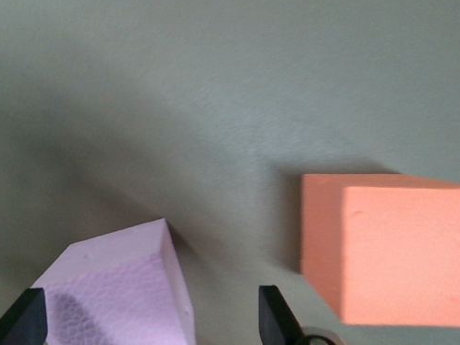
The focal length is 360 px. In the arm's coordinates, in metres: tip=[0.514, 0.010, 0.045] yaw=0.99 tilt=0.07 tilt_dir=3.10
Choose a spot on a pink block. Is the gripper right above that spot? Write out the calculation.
Pink block: pixel (123, 313)
Spot straight below the gripper: (153, 291)
Error right in the picture ≈ -0.009 m
Error up in the picture ≈ 0.000 m
Picture right, in the arm's axes = (cos(yaw), sin(yaw)) = (cos(0.99), sin(0.99)) = (0.549, 0.836)
Picture up, in the arm's axes = (-sin(yaw), cos(yaw)) = (-0.836, 0.549)
Move = error right · picture right + error up · picture up = -0.009 · (0.549, 0.836) + 0.000 · (-0.836, 0.549) = (-0.005, -0.008) m
Target = tip + move = (0.514, 0.010) + (-0.005, -0.008) = (0.509, 0.002) m
Length of the move = √((-0.005)² + (-0.008)²) = 0.009 m
Lined up (within 0.02 m)? 0.009 < 0.02, so yes
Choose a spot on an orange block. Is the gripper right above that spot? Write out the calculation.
Orange block: pixel (390, 247)
Spot straight below the gripper: (153, 291)
Error right in the picture ≈ 0.100 m
Error up in the picture ≈ 0.023 m
Picture right, in the arm's axes = (cos(yaw), sin(yaw)) = (cos(0.99), sin(0.99)) = (0.549, 0.836)
Picture up, in the arm's axes = (-sin(yaw), cos(yaw)) = (-0.836, 0.549)
Move = error right · picture right + error up · picture up = 0.100 · (0.549, 0.836) + 0.023 · (-0.836, 0.549) = (0.036, 0.096) m
Target = tip + move = (0.514, 0.010) + (0.036, 0.096) = (0.550, 0.106) m
Length of the move = √(0.036² + 0.096²) = 0.103 m
Lined up (within 0.02 m)? 0.103 ≥ 0.02, so no
